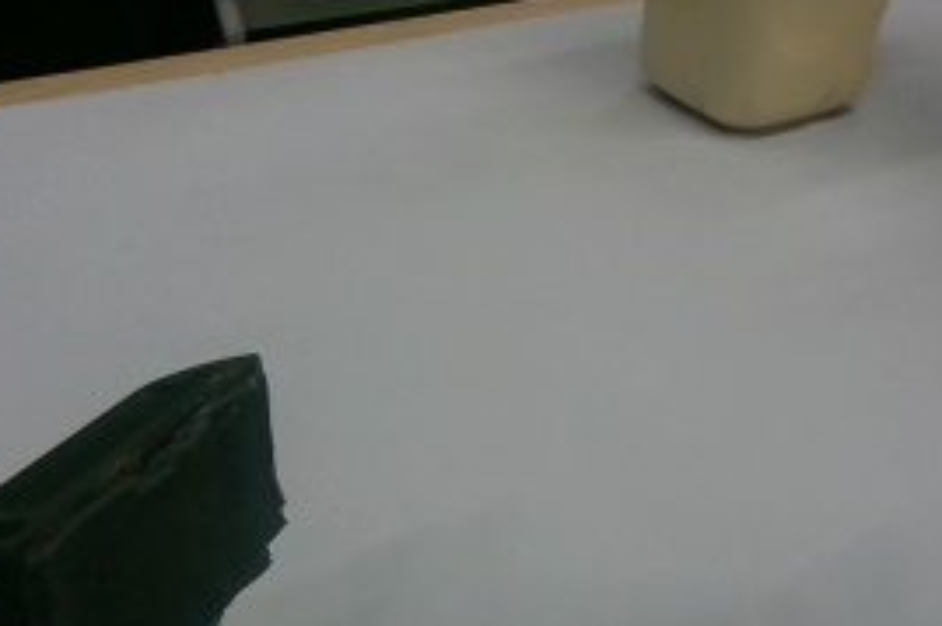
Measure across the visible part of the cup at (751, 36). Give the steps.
True size ~ 9.7 cm
Opposite edges: (642, 36), (877, 36)
Size in pixels = 877 - 642 = 235 px
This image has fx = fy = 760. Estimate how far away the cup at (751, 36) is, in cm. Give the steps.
Depth = focal length * true size / size in pixels = 760 * 9.7 / 235 = 31.4 cm
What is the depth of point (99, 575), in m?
0.061
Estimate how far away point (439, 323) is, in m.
0.220
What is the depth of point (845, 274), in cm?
24.1
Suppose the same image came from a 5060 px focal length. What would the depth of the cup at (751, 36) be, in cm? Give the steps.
Depth = focal length * true size / size in pixels = 5060 * 9.7 / 235 = 208.9 cm
